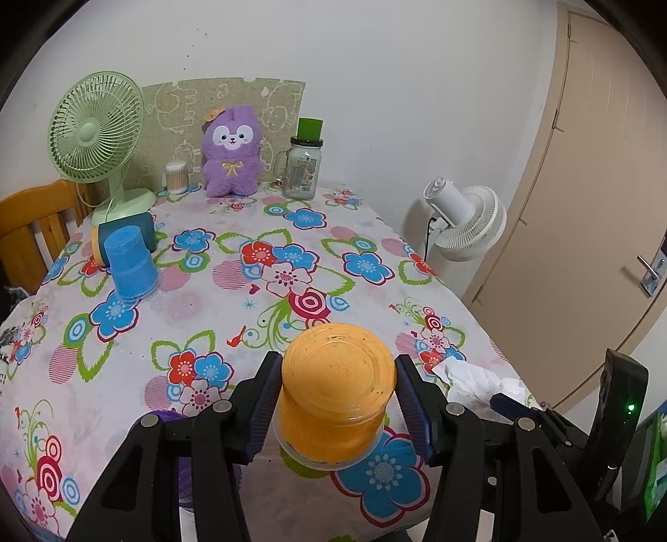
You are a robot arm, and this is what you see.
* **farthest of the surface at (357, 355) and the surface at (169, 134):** surface at (169, 134)
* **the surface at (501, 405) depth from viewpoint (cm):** 19.4
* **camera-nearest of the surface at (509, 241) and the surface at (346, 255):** surface at (346, 255)
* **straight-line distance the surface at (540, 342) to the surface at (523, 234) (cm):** 51.5
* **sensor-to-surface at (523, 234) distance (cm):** 95.2
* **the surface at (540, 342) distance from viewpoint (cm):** 89.6
